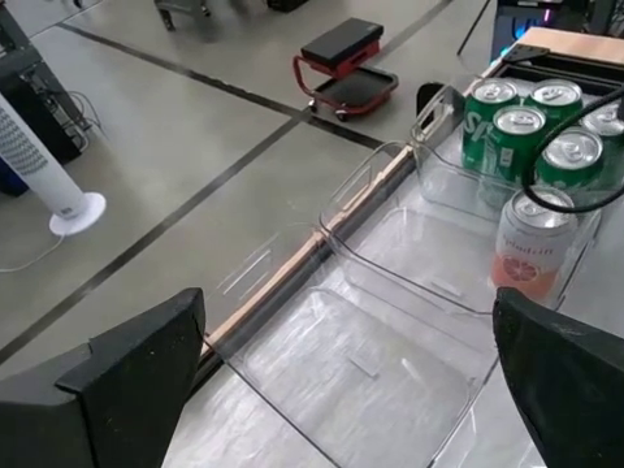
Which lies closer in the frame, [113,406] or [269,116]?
[113,406]

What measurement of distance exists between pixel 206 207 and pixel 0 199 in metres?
1.378

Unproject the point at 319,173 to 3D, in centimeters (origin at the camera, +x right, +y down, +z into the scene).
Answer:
(3.5, -29.3, 205.0)

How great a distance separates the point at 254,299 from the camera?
1.722ft

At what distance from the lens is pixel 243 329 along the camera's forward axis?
20.25 inches

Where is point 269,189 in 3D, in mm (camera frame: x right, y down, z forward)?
(-205, -218, 2052)

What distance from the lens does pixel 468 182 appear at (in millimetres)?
607

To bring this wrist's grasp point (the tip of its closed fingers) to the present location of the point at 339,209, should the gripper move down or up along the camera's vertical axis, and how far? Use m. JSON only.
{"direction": "up", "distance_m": 0.054}

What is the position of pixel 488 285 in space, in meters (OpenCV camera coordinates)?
(0.209, 0.061, 0.498)

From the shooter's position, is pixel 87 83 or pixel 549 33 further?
pixel 87 83

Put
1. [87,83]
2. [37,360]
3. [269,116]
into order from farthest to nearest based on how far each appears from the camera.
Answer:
[87,83]
[269,116]
[37,360]

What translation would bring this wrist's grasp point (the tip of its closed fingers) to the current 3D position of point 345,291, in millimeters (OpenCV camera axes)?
(32, 53, 423)

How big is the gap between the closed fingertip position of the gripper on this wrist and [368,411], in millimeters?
366

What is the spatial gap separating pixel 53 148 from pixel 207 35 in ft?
5.182

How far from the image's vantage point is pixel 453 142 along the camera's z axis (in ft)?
2.205

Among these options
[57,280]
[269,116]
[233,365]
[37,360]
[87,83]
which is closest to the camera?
[233,365]

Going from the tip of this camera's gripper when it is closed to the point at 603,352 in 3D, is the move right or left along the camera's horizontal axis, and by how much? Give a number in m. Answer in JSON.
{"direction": "right", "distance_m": 0.039}

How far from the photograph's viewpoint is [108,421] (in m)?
0.065

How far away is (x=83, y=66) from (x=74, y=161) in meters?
1.357

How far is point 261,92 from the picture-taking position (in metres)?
2.644

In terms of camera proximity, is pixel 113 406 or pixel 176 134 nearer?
pixel 113 406

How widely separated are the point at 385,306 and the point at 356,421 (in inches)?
5.45

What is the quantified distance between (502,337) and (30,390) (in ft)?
0.308

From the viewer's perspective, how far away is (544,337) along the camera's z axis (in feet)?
0.273

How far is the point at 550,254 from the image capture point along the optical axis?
404 mm

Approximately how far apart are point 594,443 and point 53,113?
2978 millimetres

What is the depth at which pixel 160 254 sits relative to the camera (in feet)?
6.262
